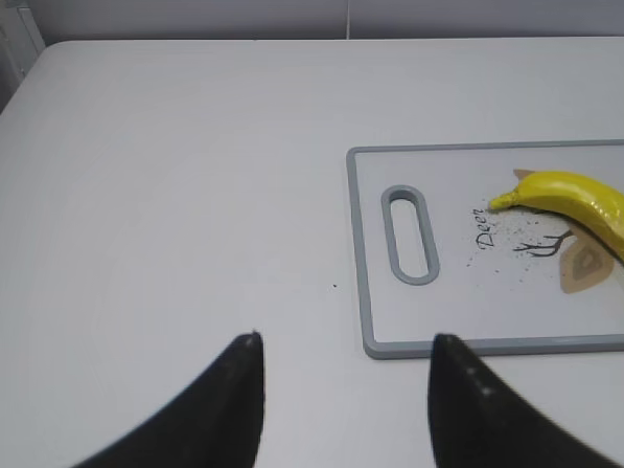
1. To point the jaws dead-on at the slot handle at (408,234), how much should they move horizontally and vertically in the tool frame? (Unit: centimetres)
5.8 centimetres to the right / 8.2 centimetres down
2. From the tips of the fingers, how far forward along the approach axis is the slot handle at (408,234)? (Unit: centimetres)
31.9 centimetres
